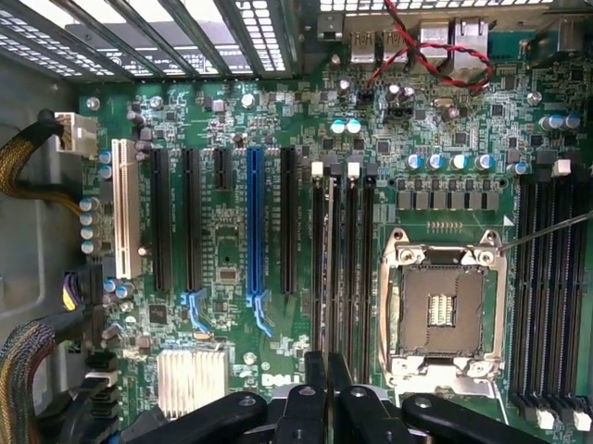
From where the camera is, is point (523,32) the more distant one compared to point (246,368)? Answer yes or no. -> no
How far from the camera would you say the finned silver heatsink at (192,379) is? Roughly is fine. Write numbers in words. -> twenty-three centimetres
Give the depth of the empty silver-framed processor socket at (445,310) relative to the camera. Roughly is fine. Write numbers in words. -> twenty-three centimetres
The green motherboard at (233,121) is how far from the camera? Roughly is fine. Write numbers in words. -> twenty-three centimetres
